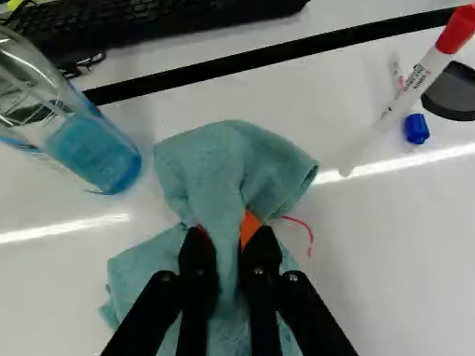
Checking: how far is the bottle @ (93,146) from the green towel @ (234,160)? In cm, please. 11.8 centimetres
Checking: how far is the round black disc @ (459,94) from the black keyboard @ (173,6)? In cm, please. 36.0 centimetres
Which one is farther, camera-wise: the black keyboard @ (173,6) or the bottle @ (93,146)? the black keyboard
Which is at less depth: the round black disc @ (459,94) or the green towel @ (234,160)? the green towel
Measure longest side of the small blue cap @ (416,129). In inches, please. 1.2 inches
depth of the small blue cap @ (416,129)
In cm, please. 21.2 centimetres
